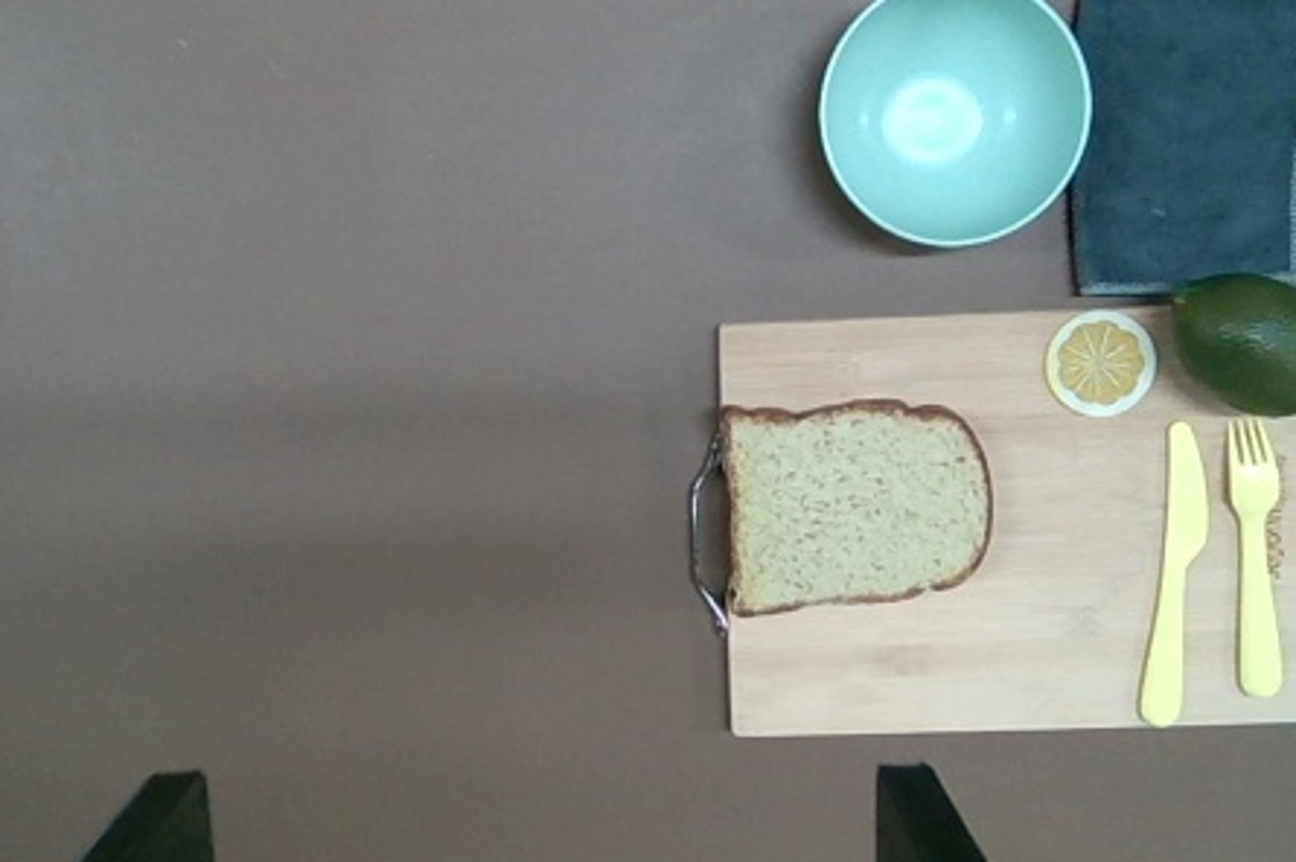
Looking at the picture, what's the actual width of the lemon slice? I'd put it at 5.8 centimetres.
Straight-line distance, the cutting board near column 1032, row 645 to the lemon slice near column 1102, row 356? Roughly 16.6 centimetres.
